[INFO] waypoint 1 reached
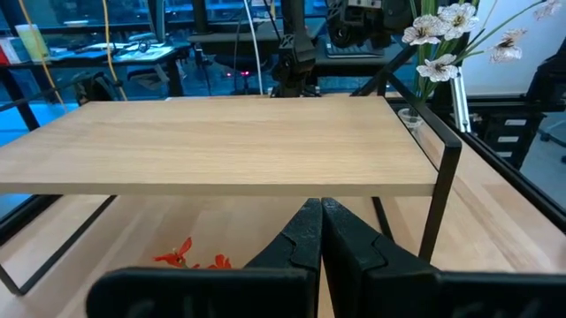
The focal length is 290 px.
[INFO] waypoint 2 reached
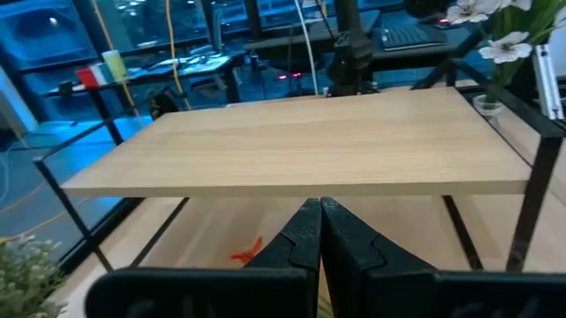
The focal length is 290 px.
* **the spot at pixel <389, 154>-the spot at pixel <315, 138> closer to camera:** the spot at pixel <389, 154>
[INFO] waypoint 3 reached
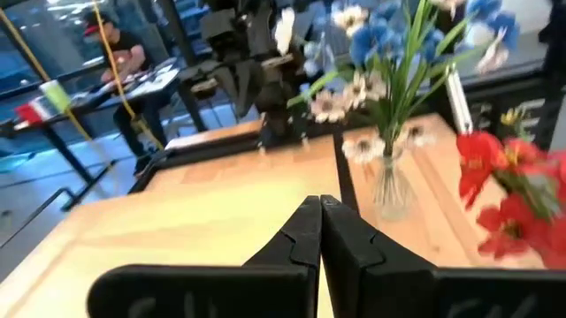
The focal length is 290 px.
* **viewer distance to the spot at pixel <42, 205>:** 273.9 centimetres
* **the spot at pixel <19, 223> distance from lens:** 254.6 centimetres
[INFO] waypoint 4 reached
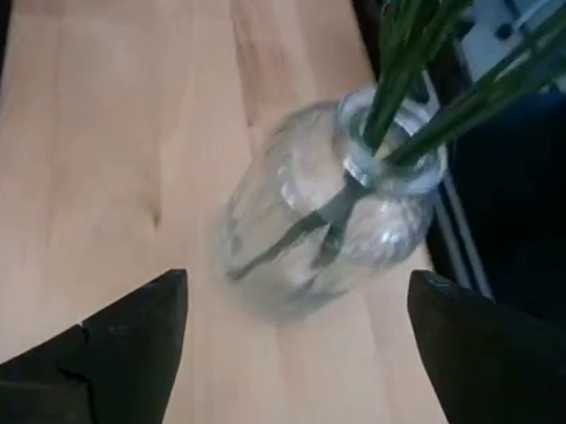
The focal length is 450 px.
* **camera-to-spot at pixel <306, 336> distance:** 20.2 centimetres
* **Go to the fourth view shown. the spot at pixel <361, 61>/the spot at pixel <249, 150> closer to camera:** the spot at pixel <249, 150>
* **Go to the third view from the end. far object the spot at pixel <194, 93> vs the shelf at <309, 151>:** the spot at pixel <194, 93>
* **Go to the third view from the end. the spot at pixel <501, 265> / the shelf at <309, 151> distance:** 23.8 centimetres
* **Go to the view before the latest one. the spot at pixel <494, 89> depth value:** 61.9 centimetres
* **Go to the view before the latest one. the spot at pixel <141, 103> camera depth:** 212.6 centimetres
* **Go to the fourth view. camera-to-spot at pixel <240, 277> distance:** 18.2 centimetres
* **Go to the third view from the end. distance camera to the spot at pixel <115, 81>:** 205.3 centimetres
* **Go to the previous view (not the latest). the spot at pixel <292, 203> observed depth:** 30.2 centimetres
